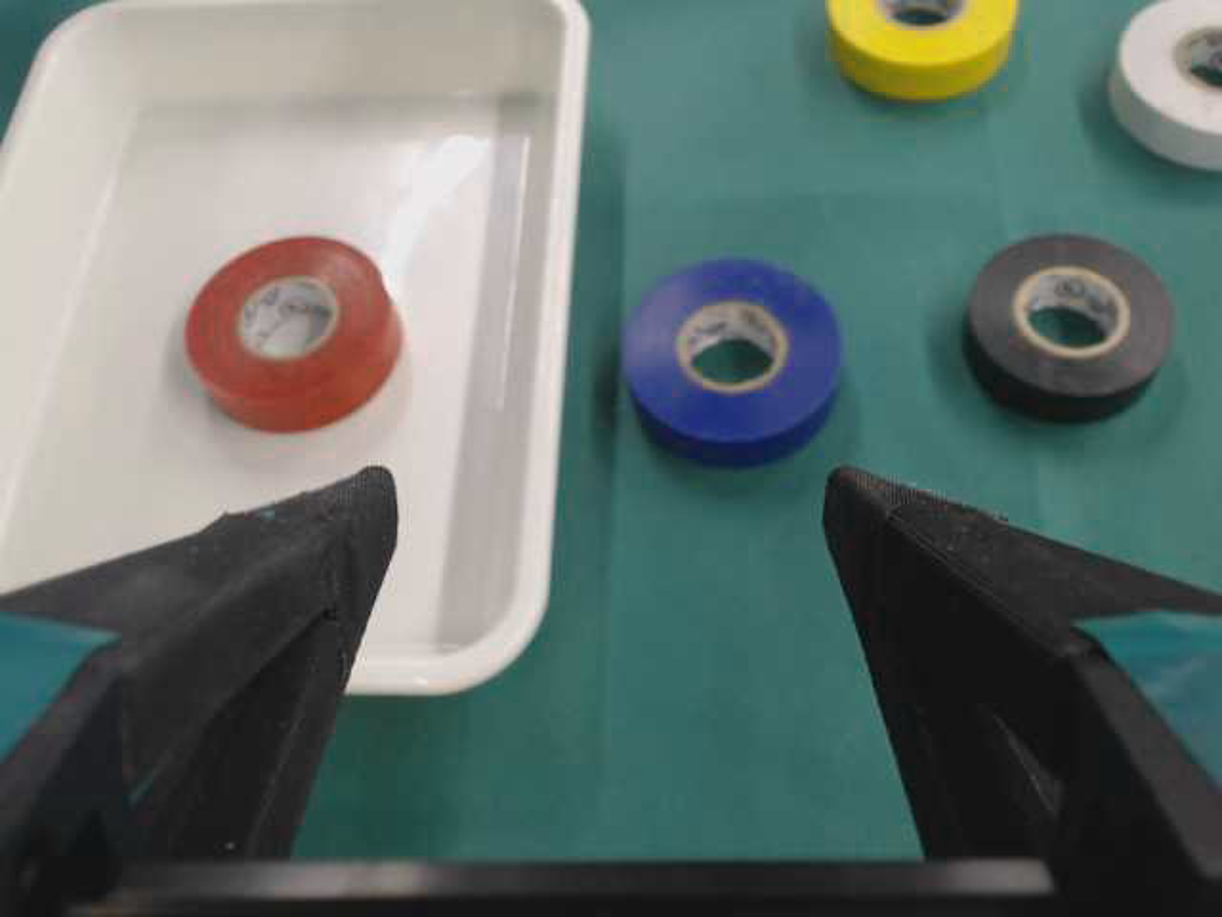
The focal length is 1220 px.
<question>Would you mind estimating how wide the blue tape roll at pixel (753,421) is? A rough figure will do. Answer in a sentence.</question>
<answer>Measured across, the blue tape roll at pixel (753,421) comes to 3 in.</answer>
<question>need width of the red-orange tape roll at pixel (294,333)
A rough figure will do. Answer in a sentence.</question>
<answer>The real width of the red-orange tape roll at pixel (294,333) is roughly 3 in.</answer>
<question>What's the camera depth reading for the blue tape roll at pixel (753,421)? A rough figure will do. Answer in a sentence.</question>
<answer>Relative to the camera, the blue tape roll at pixel (753,421) sits at a depth of 16 in.</answer>
